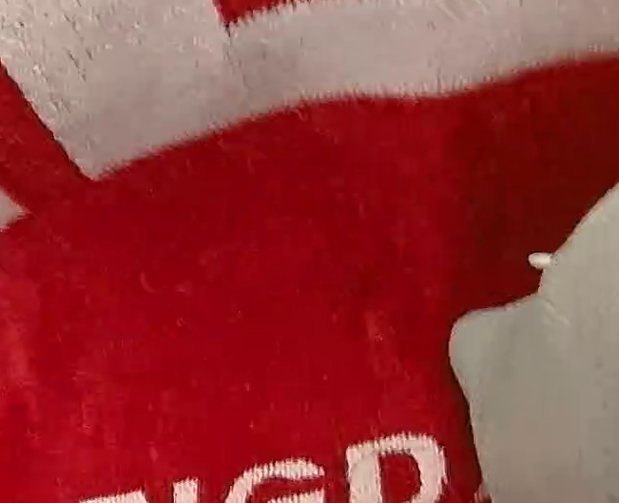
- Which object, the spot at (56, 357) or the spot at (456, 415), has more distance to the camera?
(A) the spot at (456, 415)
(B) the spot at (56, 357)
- B
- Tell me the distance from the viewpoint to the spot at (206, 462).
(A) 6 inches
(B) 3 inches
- A
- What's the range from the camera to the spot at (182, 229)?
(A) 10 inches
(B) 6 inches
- B
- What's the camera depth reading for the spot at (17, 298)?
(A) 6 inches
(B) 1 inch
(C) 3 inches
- A
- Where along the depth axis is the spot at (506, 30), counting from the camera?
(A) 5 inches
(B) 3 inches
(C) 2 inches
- A
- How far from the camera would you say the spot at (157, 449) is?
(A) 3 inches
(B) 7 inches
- B
